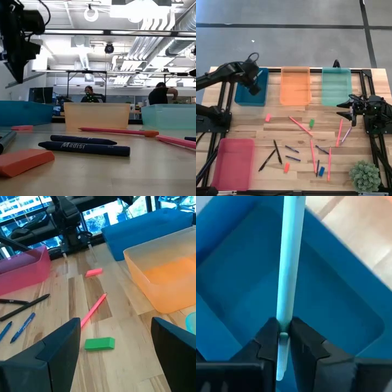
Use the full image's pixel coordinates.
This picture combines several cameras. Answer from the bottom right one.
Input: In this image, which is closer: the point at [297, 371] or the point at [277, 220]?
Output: the point at [297, 371]
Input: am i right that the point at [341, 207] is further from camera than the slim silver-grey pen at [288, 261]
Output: yes
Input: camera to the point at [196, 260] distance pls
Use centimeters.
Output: about 23.3 cm
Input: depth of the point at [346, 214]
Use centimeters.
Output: about 23.6 cm
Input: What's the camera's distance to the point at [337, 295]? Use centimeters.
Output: about 23.6 cm
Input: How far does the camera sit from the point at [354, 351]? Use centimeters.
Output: about 23.6 cm
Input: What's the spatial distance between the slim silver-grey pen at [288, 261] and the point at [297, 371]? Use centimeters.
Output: about 5.4 cm
